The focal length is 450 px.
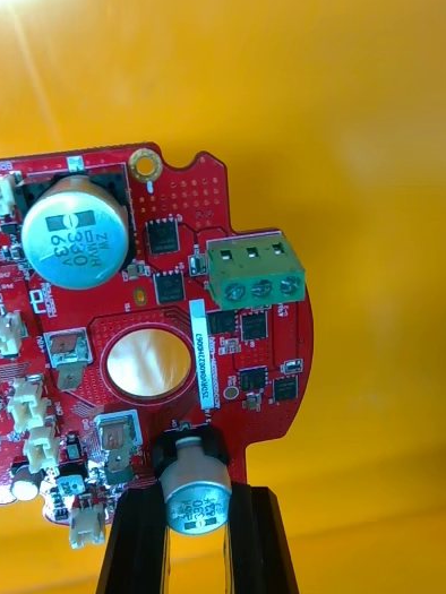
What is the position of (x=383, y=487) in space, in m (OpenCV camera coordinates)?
(0.066, 0.078, 0.186)

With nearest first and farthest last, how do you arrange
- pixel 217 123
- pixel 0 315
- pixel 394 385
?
pixel 0 315
pixel 217 123
pixel 394 385

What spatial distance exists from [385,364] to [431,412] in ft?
0.107

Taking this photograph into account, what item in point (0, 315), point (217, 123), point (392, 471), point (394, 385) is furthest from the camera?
point (392, 471)

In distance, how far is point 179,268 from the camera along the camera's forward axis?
0.297 ft

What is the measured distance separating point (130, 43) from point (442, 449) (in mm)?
178

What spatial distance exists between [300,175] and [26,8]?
0.074 meters

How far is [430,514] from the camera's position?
19.7 centimetres

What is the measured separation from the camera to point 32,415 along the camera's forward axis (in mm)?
95

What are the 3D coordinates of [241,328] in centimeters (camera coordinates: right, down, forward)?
(0.4, 0.7, 9.8)

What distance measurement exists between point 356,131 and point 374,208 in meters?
0.022

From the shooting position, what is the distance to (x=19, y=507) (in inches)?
6.73

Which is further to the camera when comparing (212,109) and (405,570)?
(405,570)

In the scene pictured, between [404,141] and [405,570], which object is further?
[405,570]

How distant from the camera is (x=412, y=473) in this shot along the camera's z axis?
183mm

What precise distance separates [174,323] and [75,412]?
0.032 metres

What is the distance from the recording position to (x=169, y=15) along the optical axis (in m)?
0.096

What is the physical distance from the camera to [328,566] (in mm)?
189

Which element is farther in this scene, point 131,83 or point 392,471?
point 392,471

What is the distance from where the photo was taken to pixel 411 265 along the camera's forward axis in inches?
5.31

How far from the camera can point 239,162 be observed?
0.374 ft

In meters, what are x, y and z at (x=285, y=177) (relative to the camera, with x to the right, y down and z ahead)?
(0.016, -0.032, 0.117)

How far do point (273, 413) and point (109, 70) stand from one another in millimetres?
90
